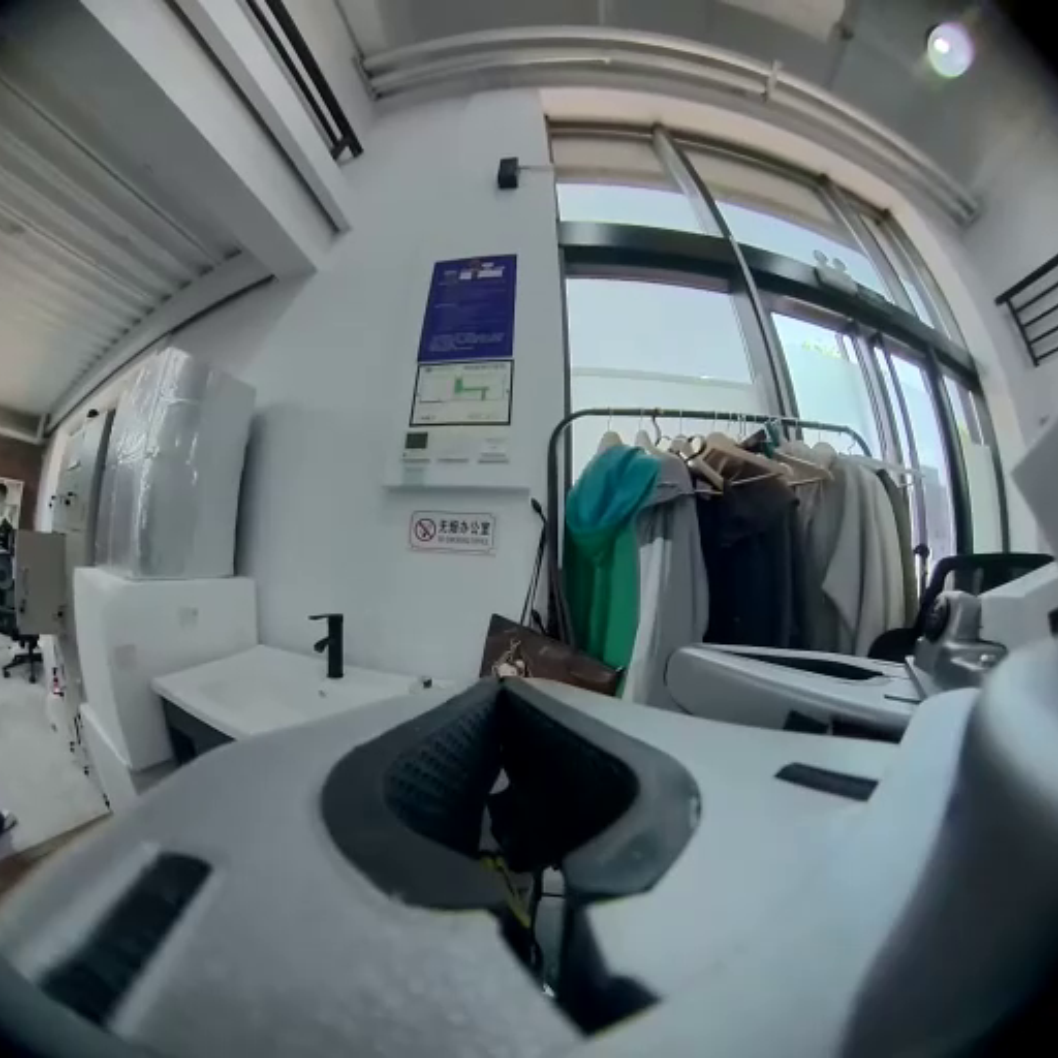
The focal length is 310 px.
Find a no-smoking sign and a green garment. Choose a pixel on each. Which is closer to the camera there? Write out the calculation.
No-smoking sign: at (434, 530), depth ≈ 86.8 cm
Green garment: at (612, 490), depth ≈ 67.7 cm
Compare the depths: 67.7 < 86.8
Closer to the camera: green garment
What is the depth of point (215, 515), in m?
0.796
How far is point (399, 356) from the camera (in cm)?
90.6
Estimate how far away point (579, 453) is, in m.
0.872
